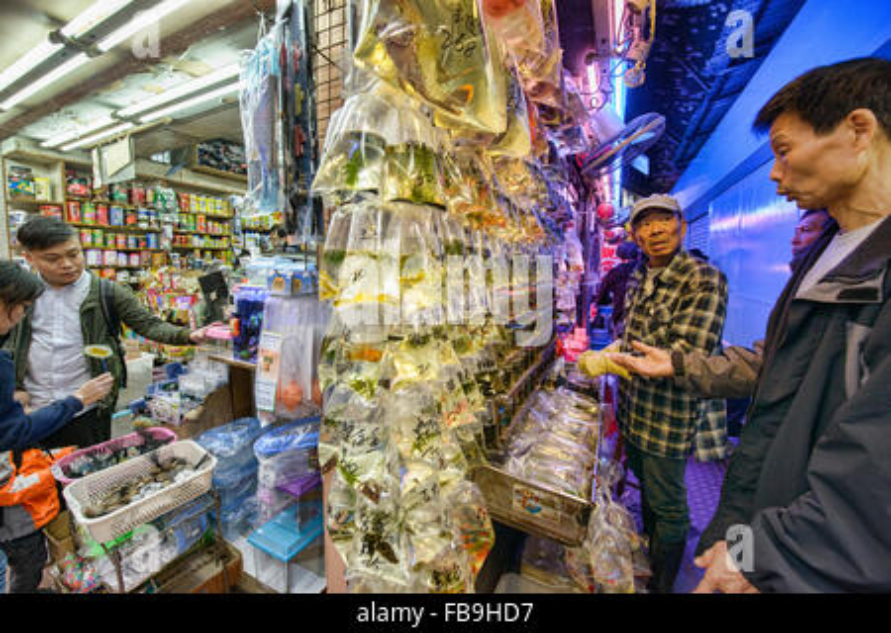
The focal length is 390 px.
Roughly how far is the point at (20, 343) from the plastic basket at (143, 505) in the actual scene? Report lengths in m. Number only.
0.858

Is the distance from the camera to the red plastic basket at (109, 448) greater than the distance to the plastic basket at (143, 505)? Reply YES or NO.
YES

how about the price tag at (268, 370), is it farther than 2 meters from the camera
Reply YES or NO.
NO

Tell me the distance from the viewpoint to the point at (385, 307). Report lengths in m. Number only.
0.726

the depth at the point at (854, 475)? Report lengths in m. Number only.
0.589

